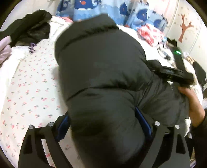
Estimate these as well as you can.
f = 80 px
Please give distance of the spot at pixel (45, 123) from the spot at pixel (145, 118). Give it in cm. 20 cm.
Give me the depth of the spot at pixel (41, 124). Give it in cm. 13 cm.
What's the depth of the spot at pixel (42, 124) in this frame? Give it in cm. 13 cm.
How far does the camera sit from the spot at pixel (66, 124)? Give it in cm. 8 cm.
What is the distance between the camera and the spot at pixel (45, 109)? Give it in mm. 155 mm.
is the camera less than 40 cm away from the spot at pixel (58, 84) Yes.
